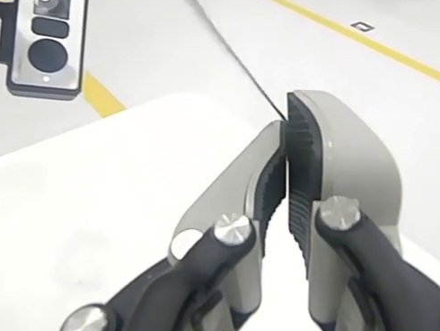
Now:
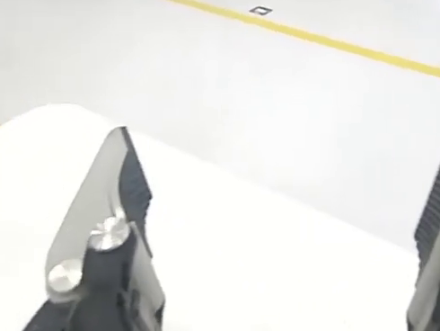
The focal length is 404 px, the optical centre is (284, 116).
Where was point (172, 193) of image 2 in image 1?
hidden
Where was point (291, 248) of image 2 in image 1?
hidden
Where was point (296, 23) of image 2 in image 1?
[397, 46]
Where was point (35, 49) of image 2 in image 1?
[147, 27]
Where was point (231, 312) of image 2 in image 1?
out of view
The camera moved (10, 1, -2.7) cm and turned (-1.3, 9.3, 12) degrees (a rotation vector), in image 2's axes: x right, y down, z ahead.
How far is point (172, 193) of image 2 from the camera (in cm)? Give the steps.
Same point in image 1: hidden, so can't triangulate
Depth by eye ≈ 46.6 cm
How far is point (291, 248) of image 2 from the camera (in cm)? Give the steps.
Same point in image 1: hidden, so can't triangulate
Depth by eye ≈ 41.4 cm
